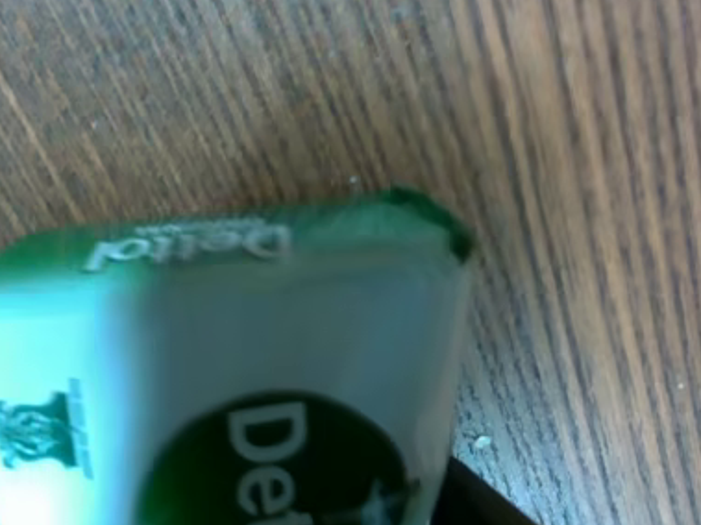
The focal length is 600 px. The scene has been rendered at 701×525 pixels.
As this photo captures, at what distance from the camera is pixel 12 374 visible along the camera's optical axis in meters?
0.053

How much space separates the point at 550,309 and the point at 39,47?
79 mm

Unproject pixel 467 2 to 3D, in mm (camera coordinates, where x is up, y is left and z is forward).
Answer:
(32, -14, 77)

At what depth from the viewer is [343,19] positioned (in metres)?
0.076

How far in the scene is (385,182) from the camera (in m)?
0.083

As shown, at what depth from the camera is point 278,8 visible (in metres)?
0.074

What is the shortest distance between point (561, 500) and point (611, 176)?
55 mm

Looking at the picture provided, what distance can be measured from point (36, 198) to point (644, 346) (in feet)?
0.300

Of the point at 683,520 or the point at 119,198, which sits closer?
the point at 119,198

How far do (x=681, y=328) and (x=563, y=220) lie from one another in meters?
0.026

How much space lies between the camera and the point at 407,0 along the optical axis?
0.076 metres

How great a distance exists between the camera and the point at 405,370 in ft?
0.202

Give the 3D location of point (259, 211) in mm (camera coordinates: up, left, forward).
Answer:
(7, 12, 78)

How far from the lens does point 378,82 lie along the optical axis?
0.258 feet

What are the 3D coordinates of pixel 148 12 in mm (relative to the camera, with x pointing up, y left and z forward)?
(31, 25, 72)

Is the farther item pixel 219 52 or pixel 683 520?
pixel 683 520

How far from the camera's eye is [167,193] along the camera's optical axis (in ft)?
0.262

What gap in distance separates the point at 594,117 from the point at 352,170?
0.032m

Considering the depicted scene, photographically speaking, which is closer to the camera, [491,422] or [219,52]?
[219,52]

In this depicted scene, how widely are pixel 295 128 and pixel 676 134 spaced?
5.1 cm

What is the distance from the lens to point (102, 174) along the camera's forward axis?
0.256 ft
